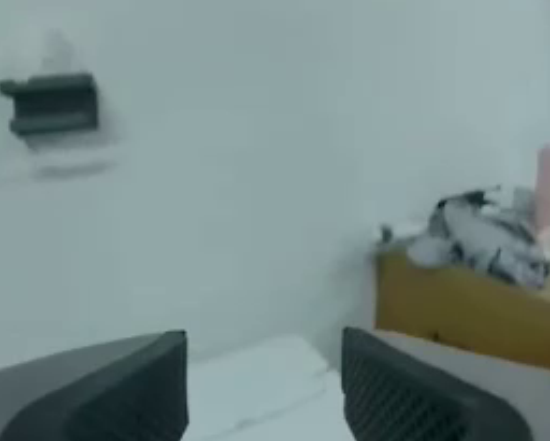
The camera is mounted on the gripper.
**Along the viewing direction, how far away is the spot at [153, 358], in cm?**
About 7.9 centimetres.

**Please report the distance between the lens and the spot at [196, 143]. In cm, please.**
About 69.7 centimetres.

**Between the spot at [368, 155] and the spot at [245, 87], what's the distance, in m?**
About 0.410 metres.

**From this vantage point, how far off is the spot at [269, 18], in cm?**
About 69.0 centimetres.

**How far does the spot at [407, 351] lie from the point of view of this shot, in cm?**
About 8.1 centimetres.

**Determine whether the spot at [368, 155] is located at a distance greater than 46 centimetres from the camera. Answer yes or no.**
Yes.

